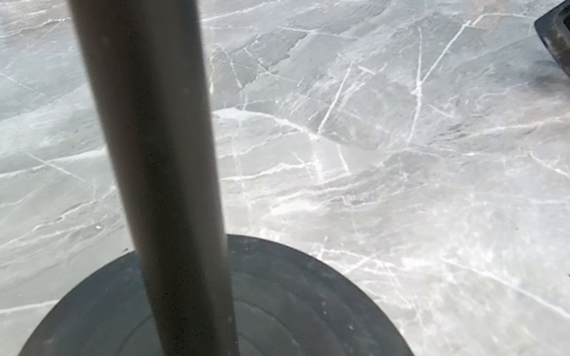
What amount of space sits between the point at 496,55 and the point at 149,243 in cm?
27.4

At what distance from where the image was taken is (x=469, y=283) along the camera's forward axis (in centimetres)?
17.1

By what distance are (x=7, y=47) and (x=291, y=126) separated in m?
0.195

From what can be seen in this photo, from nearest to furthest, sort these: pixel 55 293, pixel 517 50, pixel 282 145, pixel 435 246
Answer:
pixel 55 293, pixel 435 246, pixel 282 145, pixel 517 50

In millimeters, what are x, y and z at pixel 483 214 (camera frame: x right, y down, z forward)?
(72, 13, 195)

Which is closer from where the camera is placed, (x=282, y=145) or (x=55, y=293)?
(x=55, y=293)

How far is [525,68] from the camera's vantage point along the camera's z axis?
11.07 inches

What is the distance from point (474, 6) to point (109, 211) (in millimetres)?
279

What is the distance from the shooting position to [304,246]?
0.578ft

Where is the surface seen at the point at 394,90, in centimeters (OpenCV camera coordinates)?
(5.4, -4.3, 26.1)

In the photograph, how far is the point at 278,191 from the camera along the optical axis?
0.198 metres

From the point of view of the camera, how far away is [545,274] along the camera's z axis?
17.6 centimetres

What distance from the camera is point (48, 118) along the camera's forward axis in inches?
8.92

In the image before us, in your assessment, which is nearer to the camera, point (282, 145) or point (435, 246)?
point (435, 246)

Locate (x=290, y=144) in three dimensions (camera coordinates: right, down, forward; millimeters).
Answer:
(0, -15, 222)

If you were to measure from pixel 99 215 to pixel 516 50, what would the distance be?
24.8 centimetres

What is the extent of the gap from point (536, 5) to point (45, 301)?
346 millimetres

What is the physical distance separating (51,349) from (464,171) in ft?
0.560

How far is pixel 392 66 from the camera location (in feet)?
0.915

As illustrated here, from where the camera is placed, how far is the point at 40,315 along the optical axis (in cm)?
14.6

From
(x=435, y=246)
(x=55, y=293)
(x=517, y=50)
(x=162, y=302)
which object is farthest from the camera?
(x=517, y=50)

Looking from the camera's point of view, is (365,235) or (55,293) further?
(365,235)

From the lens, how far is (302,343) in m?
0.117
